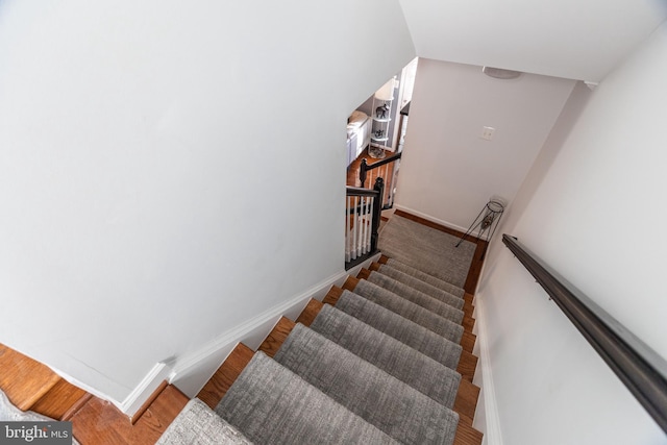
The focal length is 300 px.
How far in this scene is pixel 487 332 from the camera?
6.39ft

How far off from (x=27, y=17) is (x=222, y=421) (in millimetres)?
1021

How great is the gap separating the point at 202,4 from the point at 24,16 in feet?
1.09

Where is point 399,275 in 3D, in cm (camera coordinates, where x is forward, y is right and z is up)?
(292, 65, -52)

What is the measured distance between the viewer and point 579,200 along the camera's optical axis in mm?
1312

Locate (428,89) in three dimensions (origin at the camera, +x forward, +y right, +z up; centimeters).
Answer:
(315, 100, 141)

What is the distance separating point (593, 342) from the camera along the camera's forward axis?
742 mm

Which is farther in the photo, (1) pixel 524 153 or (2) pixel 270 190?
(1) pixel 524 153

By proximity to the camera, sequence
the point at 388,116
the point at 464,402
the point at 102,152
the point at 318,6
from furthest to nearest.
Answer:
the point at 388,116 > the point at 464,402 > the point at 318,6 > the point at 102,152

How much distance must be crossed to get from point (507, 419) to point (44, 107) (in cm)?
166

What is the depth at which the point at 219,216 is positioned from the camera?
93 cm

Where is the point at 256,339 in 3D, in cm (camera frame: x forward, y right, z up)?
(146, -37, -57)

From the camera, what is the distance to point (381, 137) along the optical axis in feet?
21.2

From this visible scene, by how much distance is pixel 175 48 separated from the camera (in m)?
0.63

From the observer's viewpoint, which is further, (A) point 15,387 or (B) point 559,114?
(B) point 559,114

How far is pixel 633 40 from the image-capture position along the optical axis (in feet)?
4.44

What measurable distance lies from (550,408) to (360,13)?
154 cm

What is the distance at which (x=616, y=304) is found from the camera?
2.70ft

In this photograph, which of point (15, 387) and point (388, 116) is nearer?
point (15, 387)

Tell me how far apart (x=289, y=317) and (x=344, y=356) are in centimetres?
42

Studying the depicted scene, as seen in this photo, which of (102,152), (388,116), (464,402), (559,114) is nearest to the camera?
(102,152)

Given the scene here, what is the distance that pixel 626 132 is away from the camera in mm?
1137

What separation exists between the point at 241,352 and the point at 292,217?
0.63m
